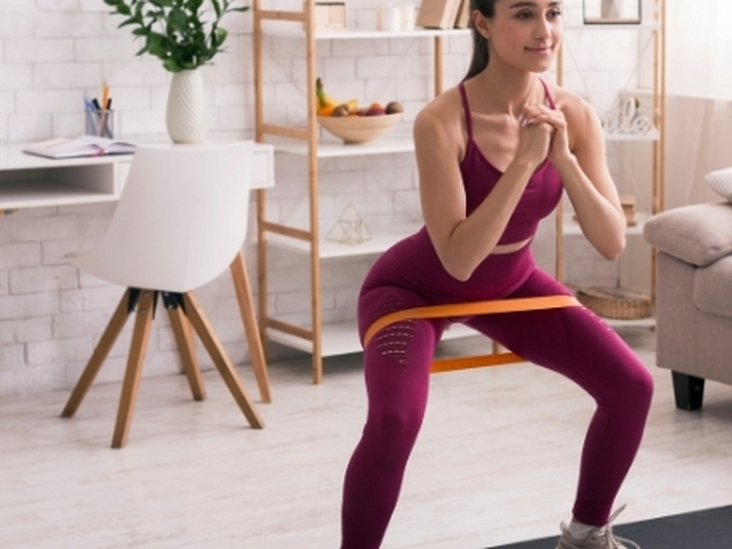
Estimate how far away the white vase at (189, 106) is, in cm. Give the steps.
Edge pixels: (184, 70), (188, 144)
Physical span ≈ 21.7 cm
Apparent span = √((188 - 184)² + (144 - 70)²) = 74 px
Focal length ≈ 1640 px
Distance from the camera = focal length × physical span / apparent span = 1640 × 21.7 / 74 = 480.9 cm
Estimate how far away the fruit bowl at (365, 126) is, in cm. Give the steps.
Edge pixels: (318, 121), (401, 118)
Physical span ≈ 26.1 cm
Apparent span = √((401 - 318)² + (121 - 118)²) = 83 px
Distance from the camera = focal length × physical span / apparent span = 1640 × 26.1 / 83 = 515.7 cm
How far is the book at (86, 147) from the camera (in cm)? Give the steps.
Edge pixels: (23, 150), (131, 144)
Physical span ≈ 30.2 cm
Apparent span = √((131 - 23)² + (150 - 144)²) = 108 px
Distance from the camera = focal length × physical span / apparent span = 1640 × 30.2 / 108 = 458.6 cm
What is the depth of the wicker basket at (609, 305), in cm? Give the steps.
Edge pixels: (577, 298), (652, 303)
Physical span ≈ 25.7 cm
Apparent span = √((652 - 577)² + (303 - 298)²) = 75 px
Distance from the camera = focal length × physical span / apparent span = 1640 × 25.7 / 75 = 562.0 cm
